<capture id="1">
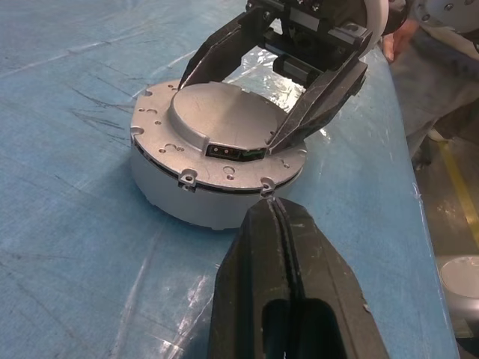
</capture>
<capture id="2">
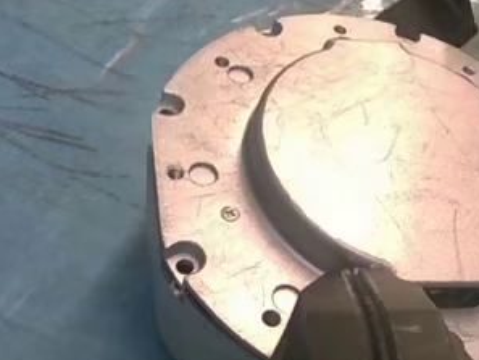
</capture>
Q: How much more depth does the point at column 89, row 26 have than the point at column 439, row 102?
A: 8.3 cm
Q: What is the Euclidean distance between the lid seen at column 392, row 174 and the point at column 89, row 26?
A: 13.4 cm
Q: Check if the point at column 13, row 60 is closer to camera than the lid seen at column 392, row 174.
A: no
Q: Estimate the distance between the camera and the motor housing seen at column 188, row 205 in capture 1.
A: 13.1 cm
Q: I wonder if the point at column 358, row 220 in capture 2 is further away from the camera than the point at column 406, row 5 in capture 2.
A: no
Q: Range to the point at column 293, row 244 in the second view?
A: 10.8 cm
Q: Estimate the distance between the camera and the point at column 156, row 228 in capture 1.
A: 14.3 cm
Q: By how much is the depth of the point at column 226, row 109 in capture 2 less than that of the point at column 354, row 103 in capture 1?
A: 19.3 cm
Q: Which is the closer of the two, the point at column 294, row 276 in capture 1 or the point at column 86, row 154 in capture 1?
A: the point at column 294, row 276 in capture 1
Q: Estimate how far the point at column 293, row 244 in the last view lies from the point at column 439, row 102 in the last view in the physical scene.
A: 4.8 cm
